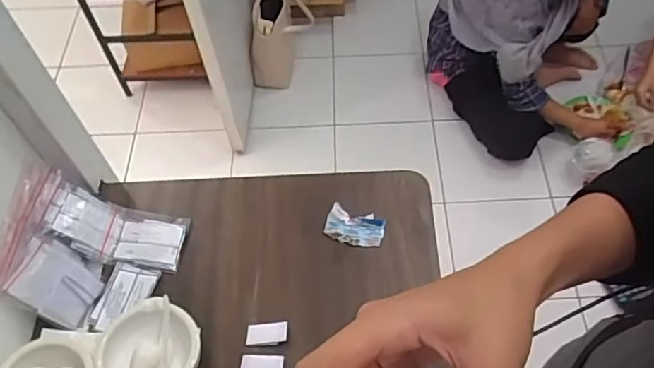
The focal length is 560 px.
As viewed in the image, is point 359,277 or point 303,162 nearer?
point 359,277

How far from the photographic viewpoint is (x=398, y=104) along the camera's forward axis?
1800 mm

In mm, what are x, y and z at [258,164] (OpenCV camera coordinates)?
(-207, -57, 1751)

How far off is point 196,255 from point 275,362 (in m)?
0.17

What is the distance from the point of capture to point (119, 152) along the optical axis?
183.9cm

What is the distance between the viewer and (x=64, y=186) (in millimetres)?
657

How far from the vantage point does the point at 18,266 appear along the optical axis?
594 mm

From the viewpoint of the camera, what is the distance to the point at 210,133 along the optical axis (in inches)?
69.29

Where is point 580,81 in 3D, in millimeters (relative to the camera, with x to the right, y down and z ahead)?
(842, -339, 1801)

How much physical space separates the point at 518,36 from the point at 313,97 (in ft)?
2.23

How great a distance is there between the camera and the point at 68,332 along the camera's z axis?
61.7cm

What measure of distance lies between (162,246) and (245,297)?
12.0 cm

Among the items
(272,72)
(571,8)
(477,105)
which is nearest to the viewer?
(571,8)

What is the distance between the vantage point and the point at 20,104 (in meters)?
0.60

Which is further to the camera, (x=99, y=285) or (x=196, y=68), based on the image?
(x=196, y=68)

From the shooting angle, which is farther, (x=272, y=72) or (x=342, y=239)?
(x=272, y=72)

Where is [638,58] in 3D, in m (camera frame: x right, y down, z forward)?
(1.055, -0.425, 1.826)

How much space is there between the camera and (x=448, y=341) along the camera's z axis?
235mm

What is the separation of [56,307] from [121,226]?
0.12 meters

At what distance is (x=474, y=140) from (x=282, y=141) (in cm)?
59.6

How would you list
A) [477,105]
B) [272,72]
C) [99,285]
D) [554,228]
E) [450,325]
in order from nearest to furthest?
1. [450,325]
2. [554,228]
3. [99,285]
4. [477,105]
5. [272,72]

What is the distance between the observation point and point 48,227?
2.091 feet

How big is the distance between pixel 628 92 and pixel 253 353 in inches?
64.35
